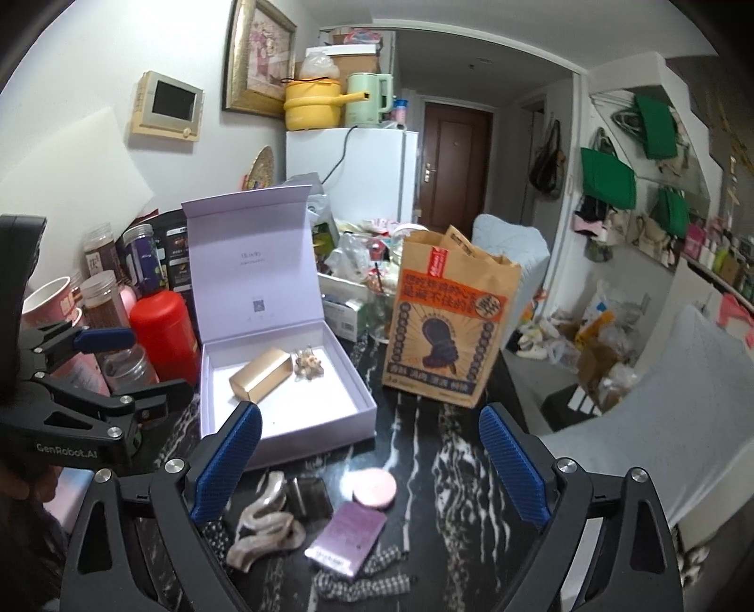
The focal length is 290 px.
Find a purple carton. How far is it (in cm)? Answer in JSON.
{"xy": [258, 298], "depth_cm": 46.3}
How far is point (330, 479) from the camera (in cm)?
31.3
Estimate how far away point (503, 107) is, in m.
2.622
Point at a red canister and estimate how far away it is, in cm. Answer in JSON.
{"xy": [160, 321], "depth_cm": 33.5}
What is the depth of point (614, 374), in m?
1.136
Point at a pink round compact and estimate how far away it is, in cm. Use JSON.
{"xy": [375, 487], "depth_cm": 28.7}
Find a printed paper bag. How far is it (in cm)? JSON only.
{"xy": [456, 292], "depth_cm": 34.7}
